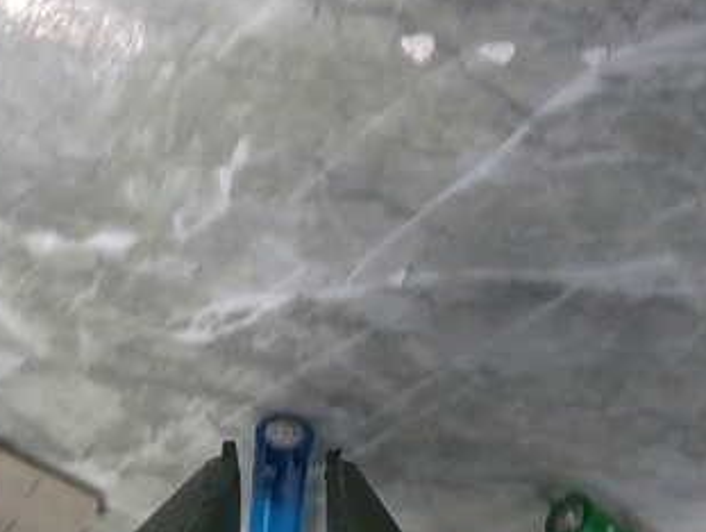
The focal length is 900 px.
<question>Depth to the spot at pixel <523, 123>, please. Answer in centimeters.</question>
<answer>13.0</answer>
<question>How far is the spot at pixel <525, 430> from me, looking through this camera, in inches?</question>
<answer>6.1</answer>
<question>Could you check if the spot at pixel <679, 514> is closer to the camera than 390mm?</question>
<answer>Yes</answer>
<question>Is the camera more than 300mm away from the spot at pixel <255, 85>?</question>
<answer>No</answer>
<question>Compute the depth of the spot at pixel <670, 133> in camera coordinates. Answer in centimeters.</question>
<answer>13.0</answer>
